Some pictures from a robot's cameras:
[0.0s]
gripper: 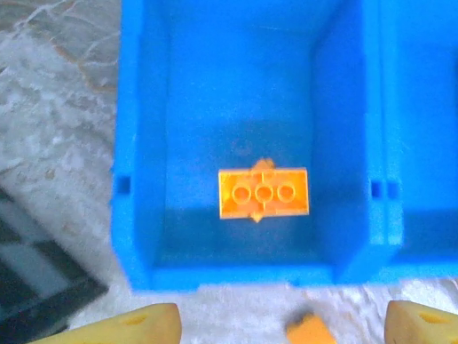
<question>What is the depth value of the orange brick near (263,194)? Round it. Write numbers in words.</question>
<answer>twenty-five centimetres</answer>
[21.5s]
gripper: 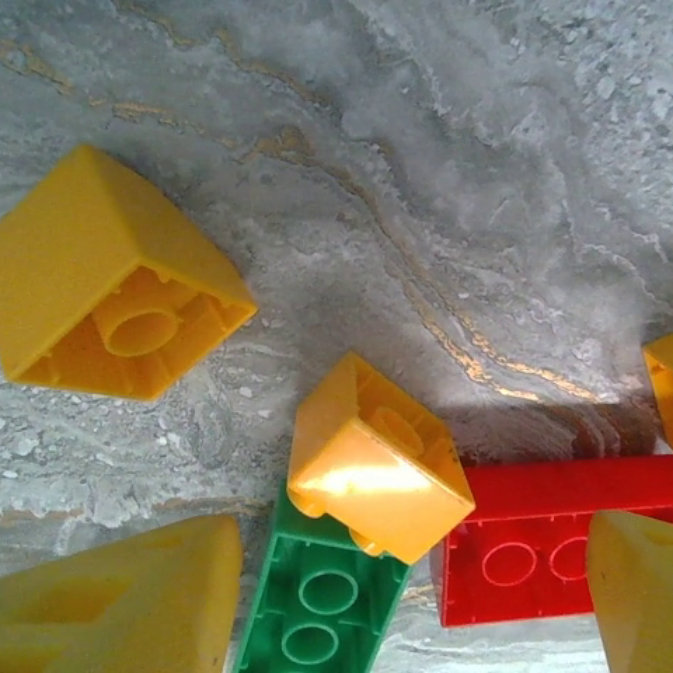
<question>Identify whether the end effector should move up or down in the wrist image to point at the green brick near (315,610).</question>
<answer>down</answer>
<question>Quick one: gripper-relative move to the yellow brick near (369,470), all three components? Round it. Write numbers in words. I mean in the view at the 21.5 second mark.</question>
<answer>left one centimetre, up one centimetre and forward one centimetre</answer>
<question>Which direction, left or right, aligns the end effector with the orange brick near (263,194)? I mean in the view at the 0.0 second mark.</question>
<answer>left</answer>
